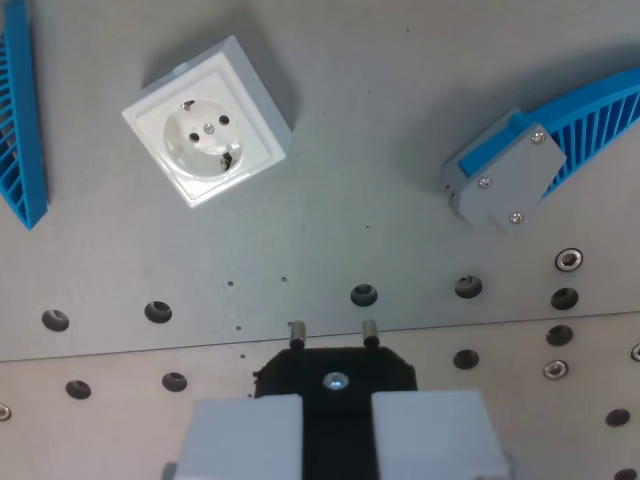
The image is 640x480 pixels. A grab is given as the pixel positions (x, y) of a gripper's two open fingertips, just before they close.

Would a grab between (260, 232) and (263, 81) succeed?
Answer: No

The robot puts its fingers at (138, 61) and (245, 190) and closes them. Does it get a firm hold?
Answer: Yes

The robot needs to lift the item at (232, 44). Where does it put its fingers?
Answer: [[150, 160], [283, 83]]

